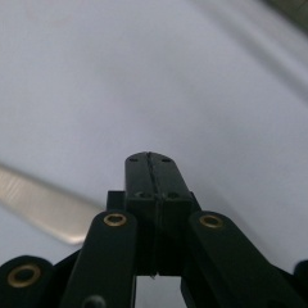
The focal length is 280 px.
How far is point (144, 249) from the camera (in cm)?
7.5
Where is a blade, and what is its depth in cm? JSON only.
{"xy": [15, 193], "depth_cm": 14.7}
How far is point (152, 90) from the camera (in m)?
0.159
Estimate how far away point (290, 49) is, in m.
0.159
